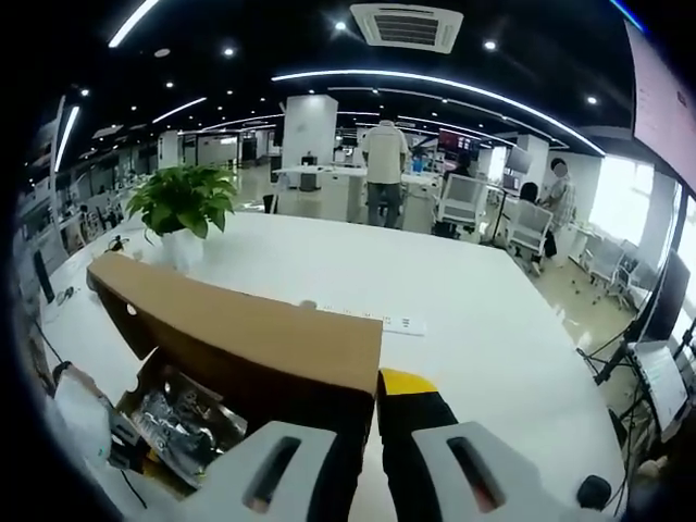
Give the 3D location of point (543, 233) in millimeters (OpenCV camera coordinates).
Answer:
(2044, -378, 2042)

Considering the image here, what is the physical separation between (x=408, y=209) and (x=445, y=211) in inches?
27.05

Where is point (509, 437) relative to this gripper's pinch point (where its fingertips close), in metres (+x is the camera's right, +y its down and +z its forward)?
(0.207, 0.206, 0.093)

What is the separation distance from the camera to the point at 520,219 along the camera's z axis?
2.167m

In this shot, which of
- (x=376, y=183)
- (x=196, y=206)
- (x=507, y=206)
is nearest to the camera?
(x=196, y=206)

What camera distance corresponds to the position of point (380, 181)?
2.434 metres

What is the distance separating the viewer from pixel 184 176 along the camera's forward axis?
0.430 meters

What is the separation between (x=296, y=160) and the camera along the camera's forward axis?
4.635 metres

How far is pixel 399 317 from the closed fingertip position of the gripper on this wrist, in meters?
0.356

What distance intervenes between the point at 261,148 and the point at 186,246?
5584 mm

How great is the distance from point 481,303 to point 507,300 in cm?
10.6

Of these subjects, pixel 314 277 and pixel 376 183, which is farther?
pixel 376 183

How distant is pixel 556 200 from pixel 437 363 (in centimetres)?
298.6

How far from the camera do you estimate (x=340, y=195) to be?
9.711ft

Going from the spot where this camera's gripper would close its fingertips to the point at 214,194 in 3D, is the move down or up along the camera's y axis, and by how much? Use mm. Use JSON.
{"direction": "up", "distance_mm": 255}

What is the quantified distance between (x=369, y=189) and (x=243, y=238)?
2.121 m

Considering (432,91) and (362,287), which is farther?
(432,91)

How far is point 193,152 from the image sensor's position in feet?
14.384

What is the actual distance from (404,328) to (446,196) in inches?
83.88

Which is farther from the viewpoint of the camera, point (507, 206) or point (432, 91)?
point (432, 91)

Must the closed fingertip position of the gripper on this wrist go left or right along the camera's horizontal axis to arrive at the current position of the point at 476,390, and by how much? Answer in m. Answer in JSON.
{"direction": "right", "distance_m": 0.175}

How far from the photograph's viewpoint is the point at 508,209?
299.4cm

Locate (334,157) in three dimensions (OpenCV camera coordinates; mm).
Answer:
(-730, -2522, 4846)

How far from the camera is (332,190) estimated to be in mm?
2966

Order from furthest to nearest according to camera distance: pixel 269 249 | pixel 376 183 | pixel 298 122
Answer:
1. pixel 298 122
2. pixel 376 183
3. pixel 269 249

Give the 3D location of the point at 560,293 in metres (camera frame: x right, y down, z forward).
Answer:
(2.470, 0.344, 2.110)

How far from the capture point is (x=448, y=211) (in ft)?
7.591
